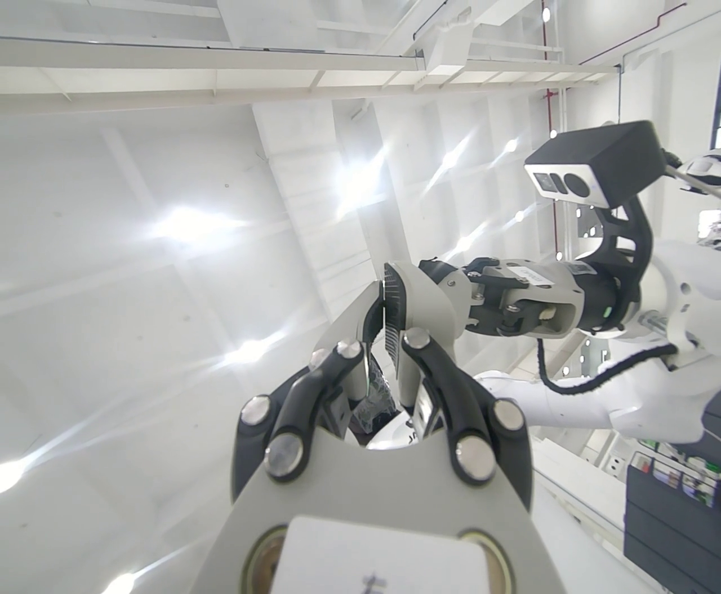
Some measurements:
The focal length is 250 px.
Input: Determine the distance from the spot at pixel (324,125) to the spot at pixel (207,309).
A) 174cm
B) 84cm
C) 41cm
D) 359cm
Output: D
Input: Compared with the spot at pixel (440,196), is the spot at pixel (428,287) closer to the camera?
A) No
B) Yes
Output: B
Input: What's the length of the vector from the spot at pixel (428,287) to the spot at pixel (167,310)?
A) 449cm
B) 99cm
C) 211cm
D) 46cm
Output: A
Input: Now determine: the spot at pixel (650,95) or the spot at pixel (207,309), which is farther from the camera?
A) the spot at pixel (650,95)
B) the spot at pixel (207,309)
Output: A
Input: Tell me the distance from the viewpoint to the spot at pixel (167,310).
A) 665cm
B) 344cm
Output: B
Input: How far is the spot at pixel (324,125) from where the picture was taken?
A) 2039cm
B) 440cm
C) 948cm
Output: B
Input: Measure the straight-line distance from the spot at pixel (650,95) to the spot at pixel (440,196).
A) 288cm
B) 526cm
C) 959cm
Output: B
Input: The spot at pixel (170,532) is how far from the camera?
A) 189cm
B) 622cm
C) 343cm
D) 104cm
Output: C
